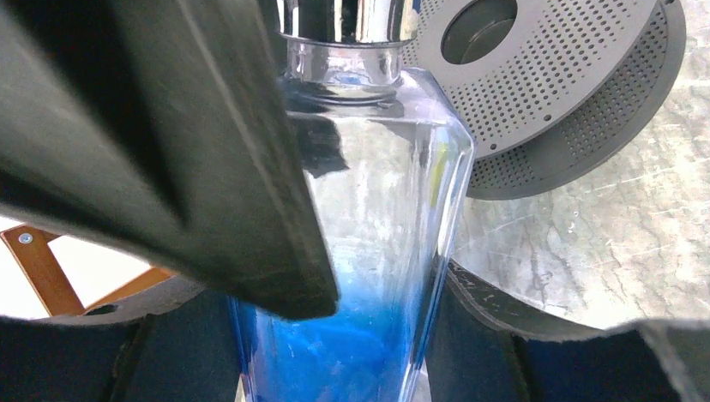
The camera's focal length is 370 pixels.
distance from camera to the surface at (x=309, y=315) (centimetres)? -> roughly 8.1 cm
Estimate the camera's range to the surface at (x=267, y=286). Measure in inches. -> roughly 2.9 in
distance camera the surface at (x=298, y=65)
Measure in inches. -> roughly 3.2 in
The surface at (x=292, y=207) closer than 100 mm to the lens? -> yes
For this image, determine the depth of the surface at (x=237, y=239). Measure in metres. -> roughly 0.068 m
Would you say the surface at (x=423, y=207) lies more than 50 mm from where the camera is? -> yes
